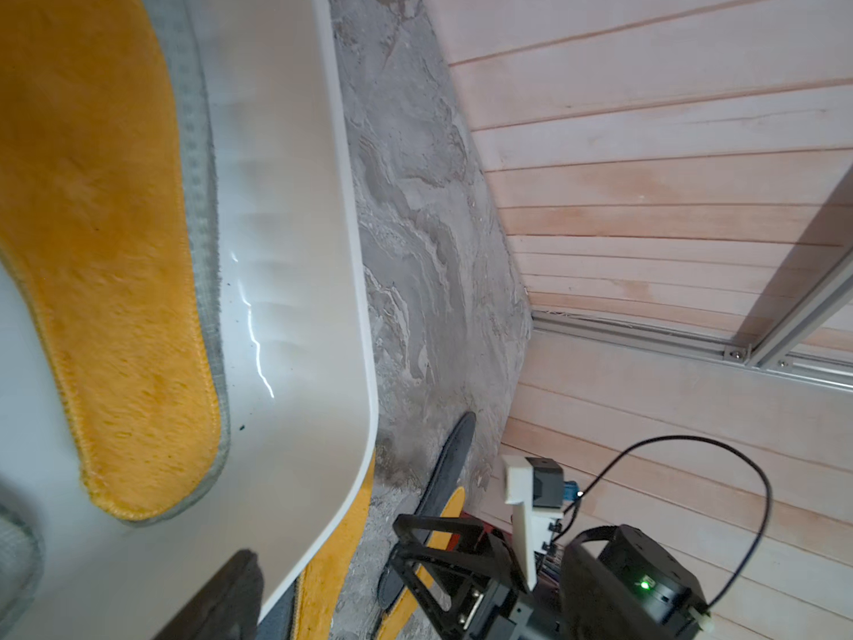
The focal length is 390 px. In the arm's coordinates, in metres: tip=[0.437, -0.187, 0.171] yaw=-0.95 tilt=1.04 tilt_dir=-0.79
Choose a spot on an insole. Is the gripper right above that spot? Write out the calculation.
Insole: pixel (21, 86)
Going straight down, the gripper lands at: (143, 422)
Gap right in the picture ≈ -0.012 m
Gap up in the picture ≈ 0.109 m
Picture right, in the arm's axes = (cos(yaw), sin(yaw)) = (cos(-0.95), sin(-0.95)) = (0.582, -0.813)
Picture up, in the arm's axes = (-sin(yaw), cos(yaw)) = (0.813, 0.582)
Move = gap right × picture right + gap up × picture up = -0.012 × (0.582, -0.813) + 0.109 × (0.813, 0.582) = (0.082, 0.073) m
Goal = tip + move = (0.437, -0.187) + (0.082, 0.073) = (0.519, -0.114) m
Distance to move = √(0.082² + 0.073²) = 0.110 m
Lined up (within 0.02 m)? 0.110 ≥ 0.02, so no
